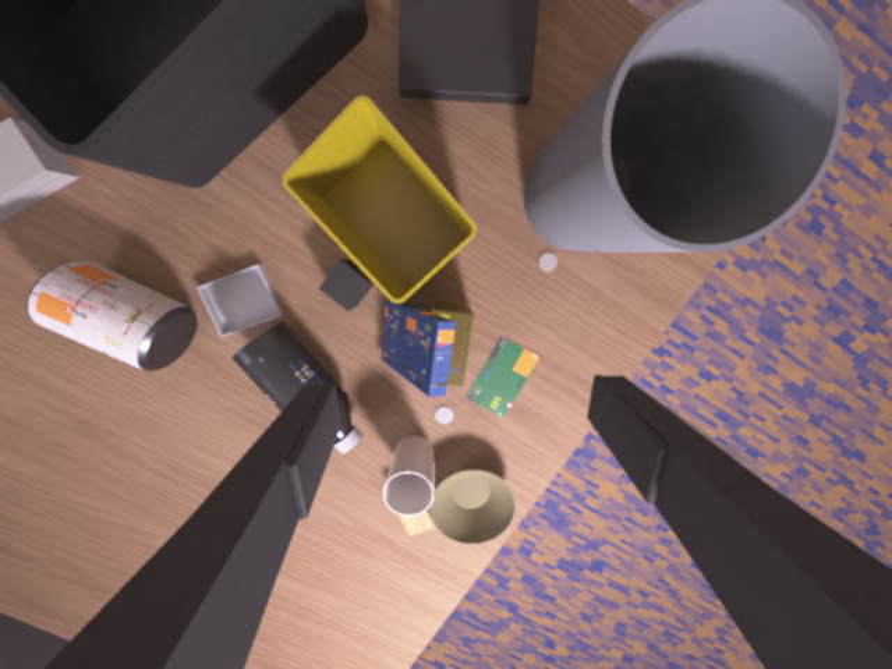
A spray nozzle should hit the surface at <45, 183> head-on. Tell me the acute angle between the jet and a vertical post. 90 deg
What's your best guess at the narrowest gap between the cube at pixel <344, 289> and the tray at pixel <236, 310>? 2.3 inches
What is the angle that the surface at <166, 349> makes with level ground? 90 deg
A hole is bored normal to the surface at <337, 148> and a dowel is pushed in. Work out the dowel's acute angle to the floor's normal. 90 deg
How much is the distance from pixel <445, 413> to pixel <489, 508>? 5.5 inches
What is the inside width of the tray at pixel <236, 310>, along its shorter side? 2.2 inches
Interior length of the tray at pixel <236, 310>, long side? 2.7 inches
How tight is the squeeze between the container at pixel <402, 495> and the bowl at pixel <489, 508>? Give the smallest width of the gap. 0.5 inches
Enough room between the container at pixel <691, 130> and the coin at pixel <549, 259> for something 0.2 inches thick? yep
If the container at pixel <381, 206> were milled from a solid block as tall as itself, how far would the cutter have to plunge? 3.6 inches
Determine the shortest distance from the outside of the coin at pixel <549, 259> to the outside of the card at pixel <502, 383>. 3.4 inches
